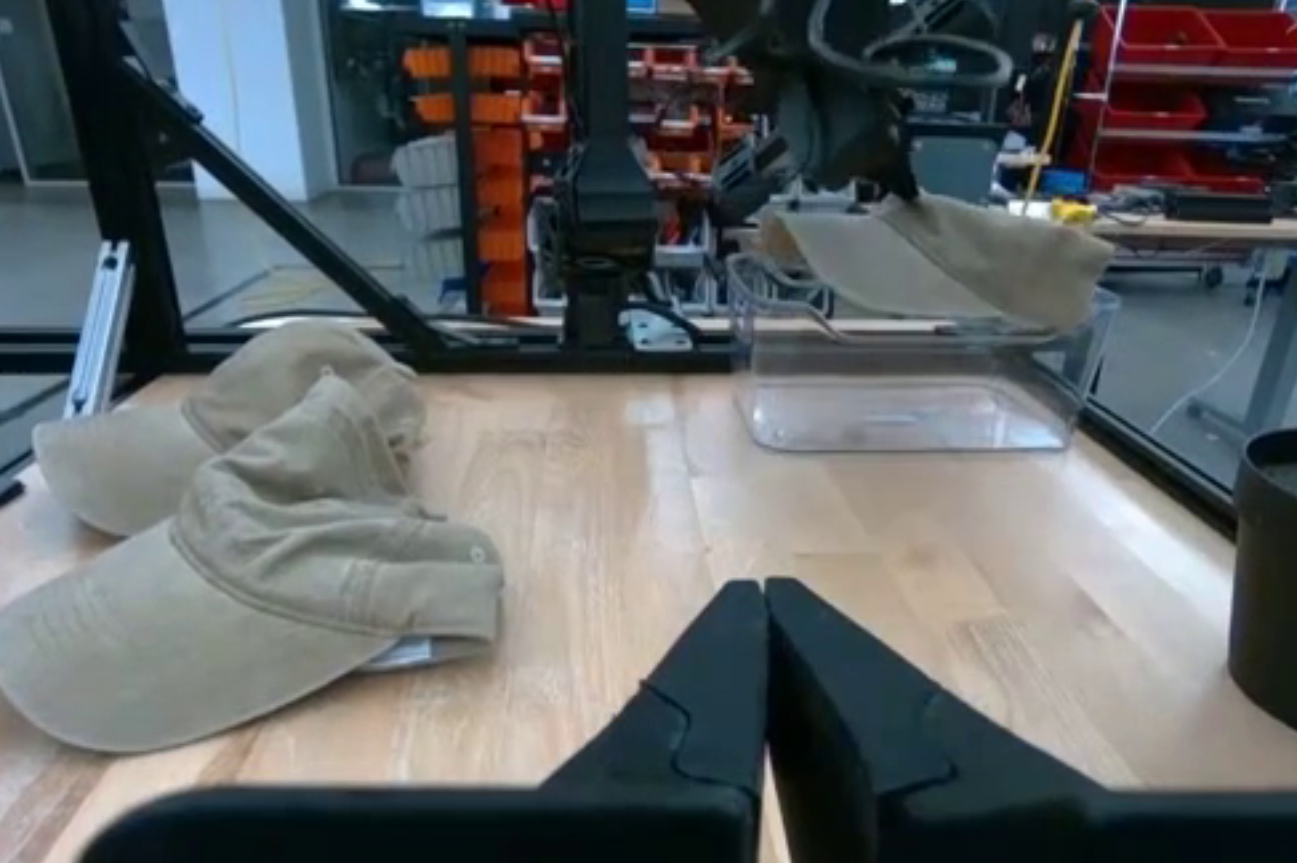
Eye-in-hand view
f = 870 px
Would a left-to-right scan of this photo reach the beige fabric cap located at (938, 257) before the tan hat located at (121, 459)? no
When swapping the beige fabric cap located at (938, 257) and the tan hat located at (121, 459), which object travels toward the left of the frame: the tan hat located at (121, 459) or the beige fabric cap located at (938, 257)? the beige fabric cap
